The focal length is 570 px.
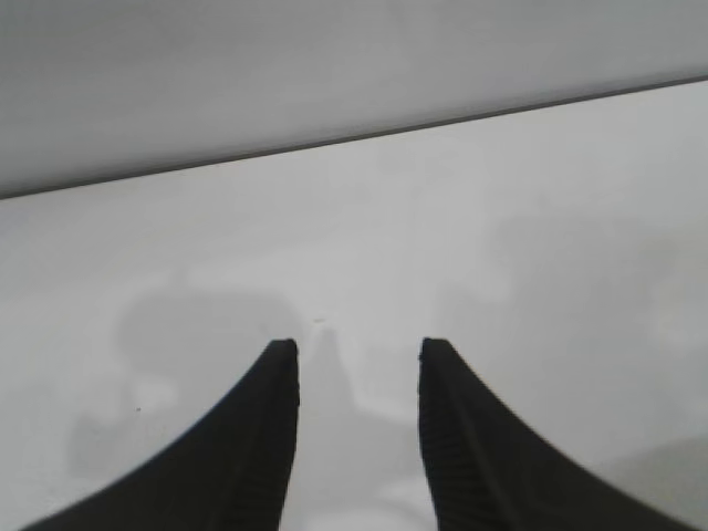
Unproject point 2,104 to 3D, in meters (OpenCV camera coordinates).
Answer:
(-0.144, -0.059, 0.231)

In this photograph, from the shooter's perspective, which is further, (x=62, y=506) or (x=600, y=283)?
(x=600, y=283)

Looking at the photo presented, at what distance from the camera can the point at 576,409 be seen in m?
0.286

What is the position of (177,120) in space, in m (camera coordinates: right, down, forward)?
(-0.086, -0.062, 0.270)

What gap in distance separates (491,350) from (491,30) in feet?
0.502

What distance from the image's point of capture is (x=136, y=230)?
0.938ft

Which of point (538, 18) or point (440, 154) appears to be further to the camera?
point (440, 154)

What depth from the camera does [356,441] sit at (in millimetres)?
271

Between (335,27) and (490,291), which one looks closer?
(335,27)

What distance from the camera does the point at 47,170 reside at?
0.285 meters

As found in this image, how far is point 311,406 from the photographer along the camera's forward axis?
0.897 feet

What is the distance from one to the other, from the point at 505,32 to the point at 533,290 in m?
0.128

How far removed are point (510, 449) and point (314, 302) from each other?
21.0cm

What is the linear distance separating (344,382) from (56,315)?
140mm

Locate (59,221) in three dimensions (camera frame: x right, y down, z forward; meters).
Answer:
(-0.149, -0.014, 0.283)

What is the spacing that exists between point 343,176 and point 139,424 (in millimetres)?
156

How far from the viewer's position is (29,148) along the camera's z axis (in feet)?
0.871

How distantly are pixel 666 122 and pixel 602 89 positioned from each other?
4.1 cm

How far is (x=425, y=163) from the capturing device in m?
0.312

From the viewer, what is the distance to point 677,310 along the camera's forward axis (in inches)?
11.99

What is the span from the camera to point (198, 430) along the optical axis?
8.4cm
